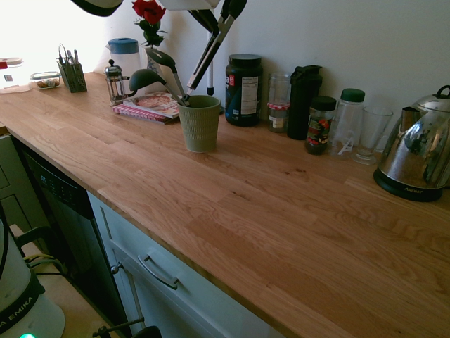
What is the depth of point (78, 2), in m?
0.490
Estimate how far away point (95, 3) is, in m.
0.495
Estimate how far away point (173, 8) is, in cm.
66.9
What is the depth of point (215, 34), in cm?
69.4
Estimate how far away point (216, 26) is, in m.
0.687
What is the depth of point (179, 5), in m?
0.642
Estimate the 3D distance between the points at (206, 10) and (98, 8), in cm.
24.4
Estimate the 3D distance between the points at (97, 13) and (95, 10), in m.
0.007
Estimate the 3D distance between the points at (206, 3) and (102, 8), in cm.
20.2
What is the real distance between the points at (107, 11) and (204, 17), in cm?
22.4
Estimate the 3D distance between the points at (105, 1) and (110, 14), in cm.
4.1
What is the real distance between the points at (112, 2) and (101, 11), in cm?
3.0
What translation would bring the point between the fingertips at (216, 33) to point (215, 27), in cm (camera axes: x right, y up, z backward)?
-0.3, 0.5, 2.2
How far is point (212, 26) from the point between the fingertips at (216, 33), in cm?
3.1
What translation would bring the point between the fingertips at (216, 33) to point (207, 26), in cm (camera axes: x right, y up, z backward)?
-2.1, 0.2, 3.1
